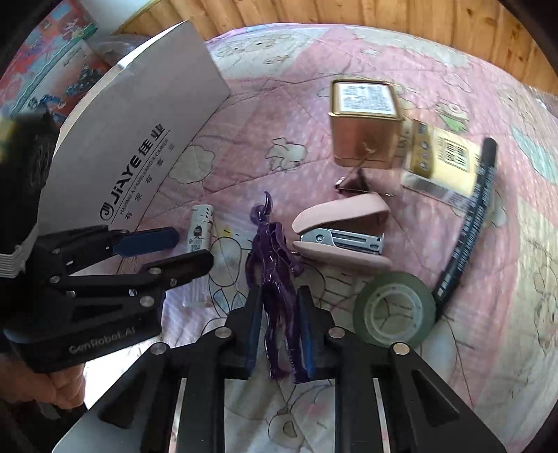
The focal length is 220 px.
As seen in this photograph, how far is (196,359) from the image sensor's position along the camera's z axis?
61 mm

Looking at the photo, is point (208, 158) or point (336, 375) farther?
point (208, 158)

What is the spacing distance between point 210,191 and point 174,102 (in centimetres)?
11.0

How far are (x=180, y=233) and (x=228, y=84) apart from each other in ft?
0.80

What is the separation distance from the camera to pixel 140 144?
0.17 meters

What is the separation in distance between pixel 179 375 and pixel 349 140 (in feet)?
0.56

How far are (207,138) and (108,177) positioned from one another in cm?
12.5

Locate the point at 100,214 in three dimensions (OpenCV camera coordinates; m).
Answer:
(-0.172, -0.021, 0.153)

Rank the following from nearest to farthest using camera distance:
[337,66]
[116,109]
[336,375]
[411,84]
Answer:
1. [336,375]
2. [116,109]
3. [411,84]
4. [337,66]

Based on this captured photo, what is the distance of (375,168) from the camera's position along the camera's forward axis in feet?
0.53

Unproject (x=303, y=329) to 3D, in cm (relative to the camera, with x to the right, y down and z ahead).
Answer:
(1.1, 4.1, 8.7)

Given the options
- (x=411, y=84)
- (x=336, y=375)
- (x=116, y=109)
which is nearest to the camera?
(x=336, y=375)

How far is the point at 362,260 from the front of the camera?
0.13 m

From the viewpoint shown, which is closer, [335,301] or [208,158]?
[335,301]

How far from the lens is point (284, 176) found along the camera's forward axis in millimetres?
180

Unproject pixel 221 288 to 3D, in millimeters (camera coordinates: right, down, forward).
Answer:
(-45, 41, 163)

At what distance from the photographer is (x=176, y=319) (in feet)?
0.54

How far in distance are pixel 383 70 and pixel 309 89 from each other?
115mm

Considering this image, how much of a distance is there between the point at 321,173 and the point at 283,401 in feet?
0.60

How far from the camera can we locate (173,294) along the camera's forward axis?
174 mm

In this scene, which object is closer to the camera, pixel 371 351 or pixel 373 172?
pixel 371 351

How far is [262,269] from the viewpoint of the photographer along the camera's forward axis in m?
0.14

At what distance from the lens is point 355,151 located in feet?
0.49
